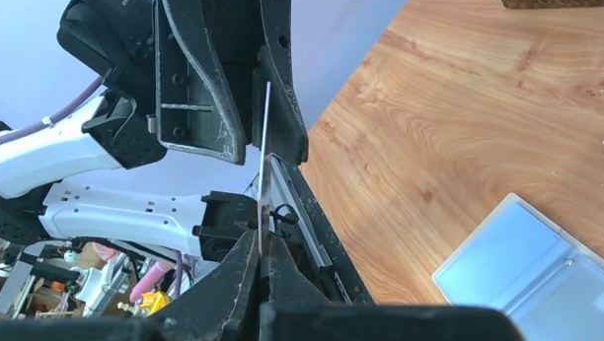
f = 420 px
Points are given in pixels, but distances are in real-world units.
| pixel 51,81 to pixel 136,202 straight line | 31.9 cm |
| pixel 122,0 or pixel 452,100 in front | pixel 122,0 |
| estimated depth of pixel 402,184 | 49.7 cm |
